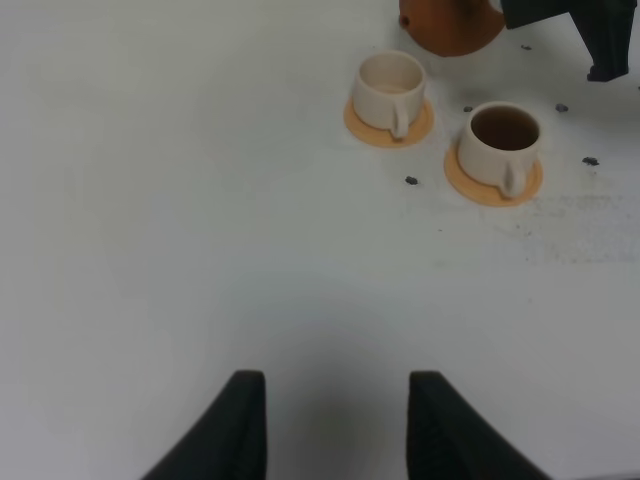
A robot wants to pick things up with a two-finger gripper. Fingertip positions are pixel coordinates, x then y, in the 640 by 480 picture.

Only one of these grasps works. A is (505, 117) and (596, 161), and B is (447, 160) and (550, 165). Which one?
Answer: B

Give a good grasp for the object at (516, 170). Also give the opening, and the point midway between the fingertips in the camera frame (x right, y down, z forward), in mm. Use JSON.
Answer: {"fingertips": [[447, 141], [549, 166]], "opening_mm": 81, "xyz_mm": [143, -66, 489]}

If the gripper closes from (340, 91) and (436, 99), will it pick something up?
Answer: Yes

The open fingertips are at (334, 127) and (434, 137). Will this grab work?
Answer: No

